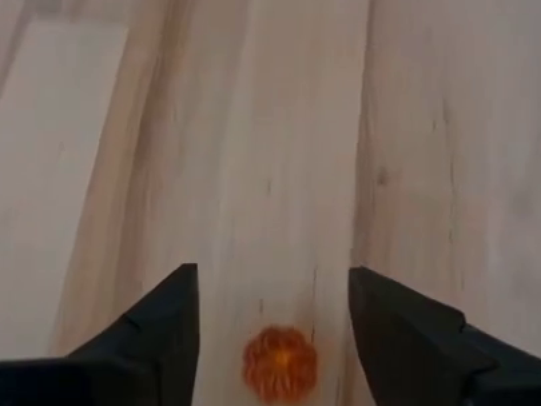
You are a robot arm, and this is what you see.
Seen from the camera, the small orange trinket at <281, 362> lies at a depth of 5.2 in.
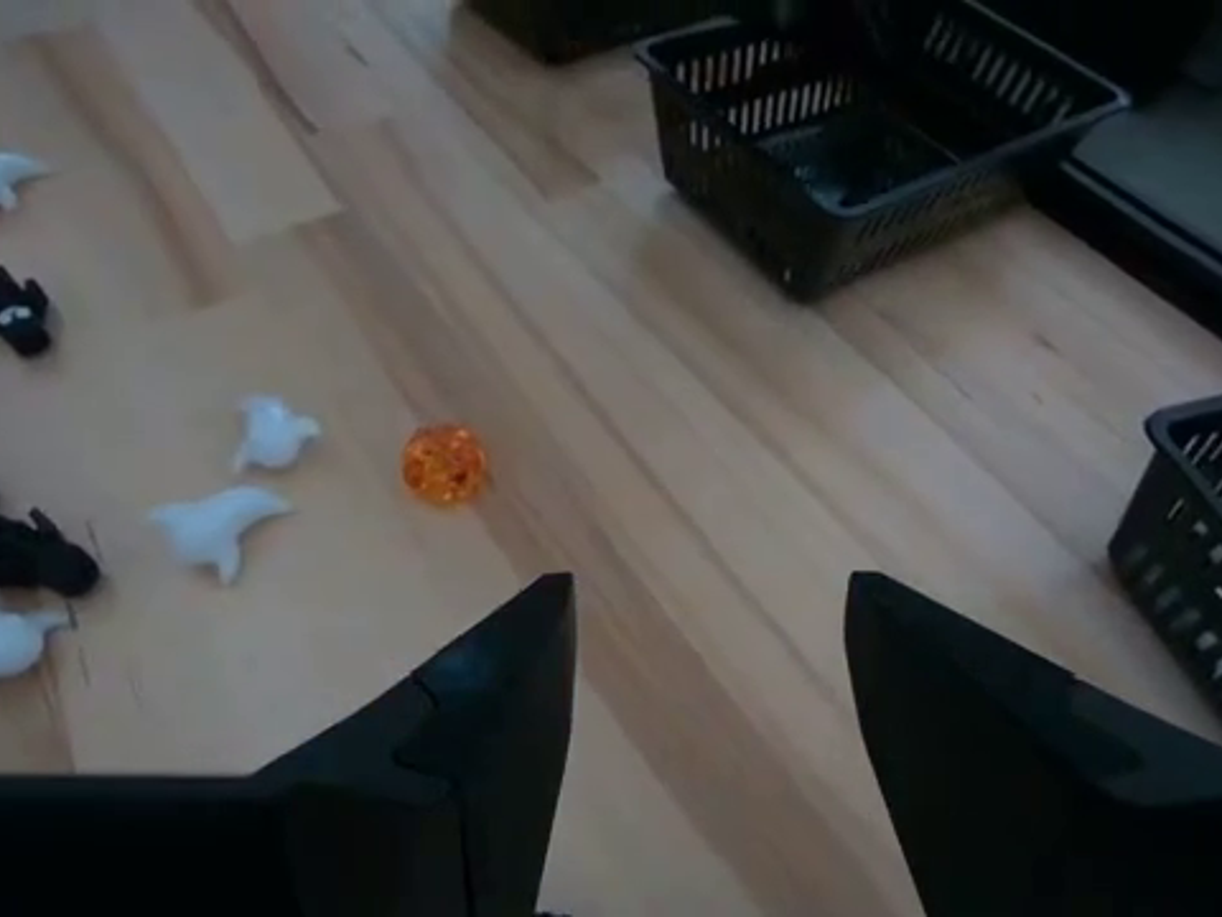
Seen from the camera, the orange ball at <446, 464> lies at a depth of 9.4 in.
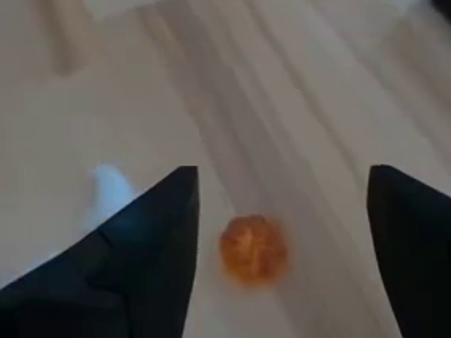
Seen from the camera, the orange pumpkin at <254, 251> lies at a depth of 7.1 in.
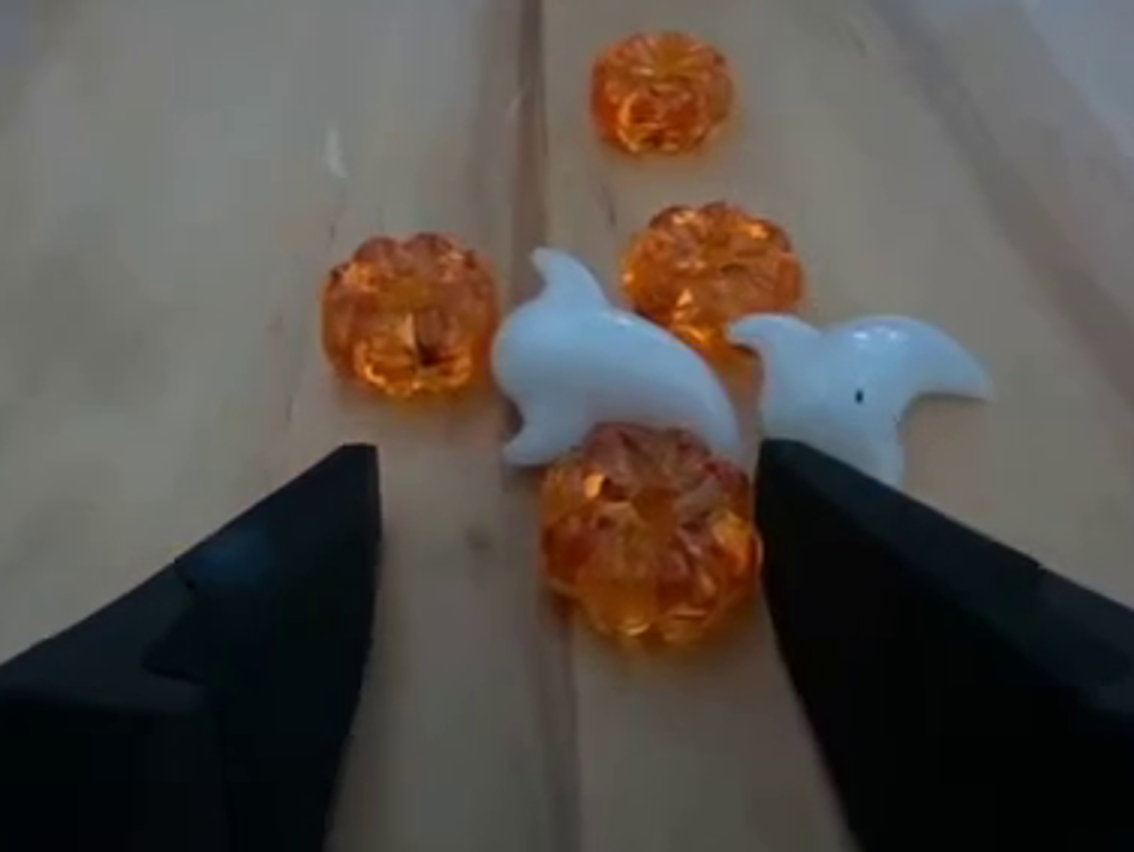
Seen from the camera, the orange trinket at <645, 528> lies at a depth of 3.9 in.
